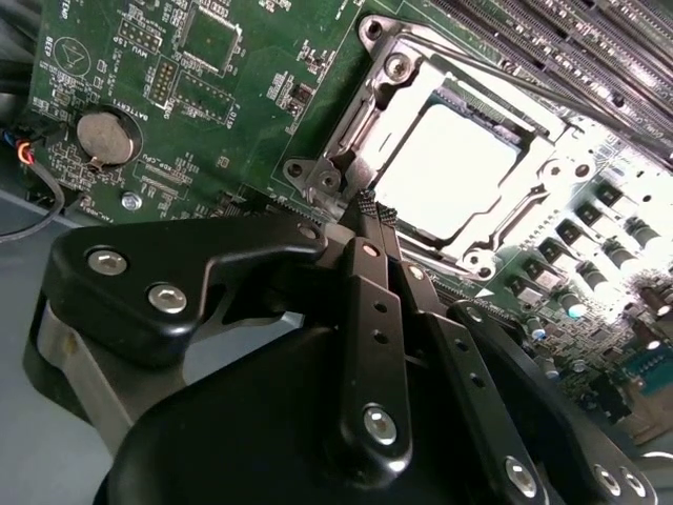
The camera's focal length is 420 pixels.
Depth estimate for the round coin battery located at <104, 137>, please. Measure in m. 0.150 metres
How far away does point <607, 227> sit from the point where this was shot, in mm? 163 millimetres
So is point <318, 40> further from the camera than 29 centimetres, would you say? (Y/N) N
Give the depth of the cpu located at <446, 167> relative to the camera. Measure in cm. 15.0 centimetres
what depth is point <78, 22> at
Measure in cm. 13.6 centimetres
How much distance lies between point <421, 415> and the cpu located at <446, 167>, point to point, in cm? 9.8 centimetres
